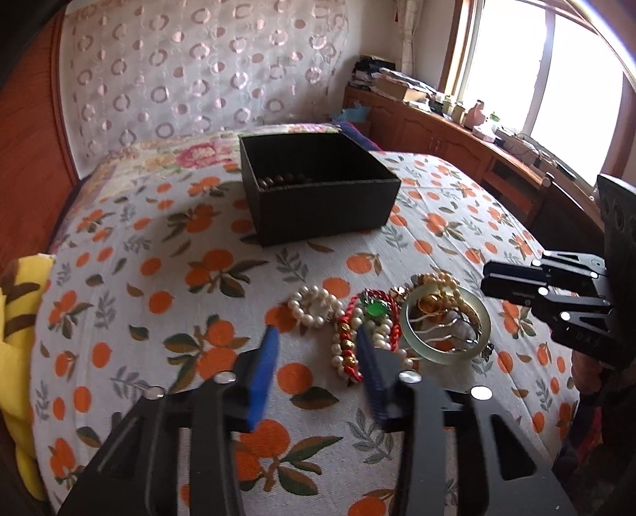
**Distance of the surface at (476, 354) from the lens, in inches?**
Estimated at 5.1 inches.

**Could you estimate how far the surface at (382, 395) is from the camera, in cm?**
Estimated at 7.0 centimetres.

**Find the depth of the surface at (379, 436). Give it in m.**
Its depth is about 0.117 metres.

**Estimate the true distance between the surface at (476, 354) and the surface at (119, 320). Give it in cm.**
Roughly 25.7 centimetres in a straight line.

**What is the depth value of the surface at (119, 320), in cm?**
That's 13.9 centimetres.

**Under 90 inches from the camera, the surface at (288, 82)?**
yep

